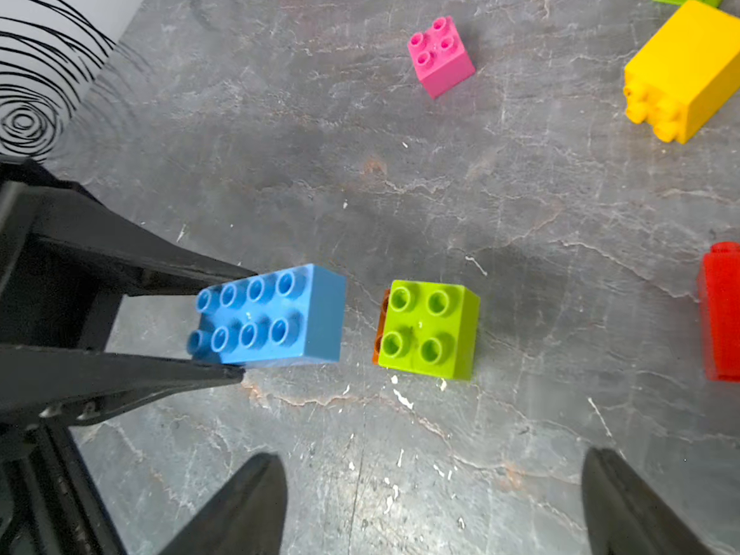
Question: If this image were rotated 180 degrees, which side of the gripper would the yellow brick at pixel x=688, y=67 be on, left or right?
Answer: left

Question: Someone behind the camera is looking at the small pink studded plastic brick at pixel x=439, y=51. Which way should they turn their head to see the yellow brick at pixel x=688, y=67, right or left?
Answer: right

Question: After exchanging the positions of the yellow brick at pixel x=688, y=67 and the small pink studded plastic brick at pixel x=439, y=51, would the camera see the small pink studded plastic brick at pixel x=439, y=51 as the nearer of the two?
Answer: yes

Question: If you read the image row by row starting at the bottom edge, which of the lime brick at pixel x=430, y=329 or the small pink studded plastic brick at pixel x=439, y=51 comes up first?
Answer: the lime brick

